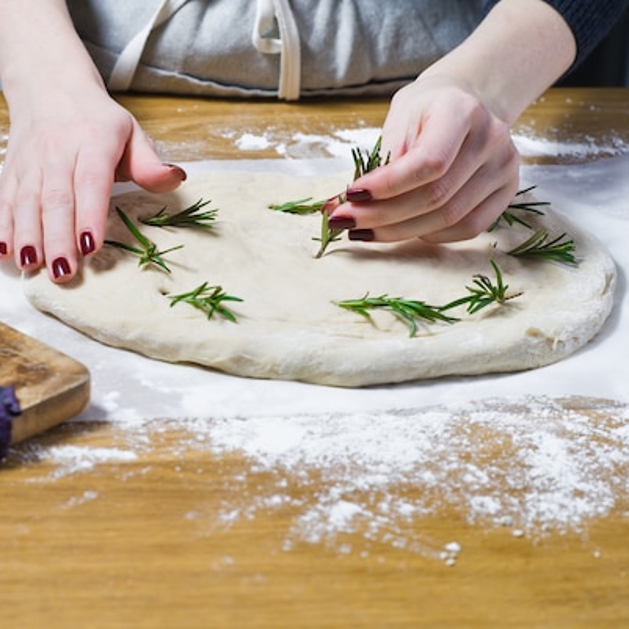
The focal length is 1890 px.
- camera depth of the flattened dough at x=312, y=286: 1.26 meters
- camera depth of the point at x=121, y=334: 1.20 meters
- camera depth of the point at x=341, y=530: 1.05 meters
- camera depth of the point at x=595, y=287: 1.28 meters
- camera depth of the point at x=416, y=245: 1.32 meters
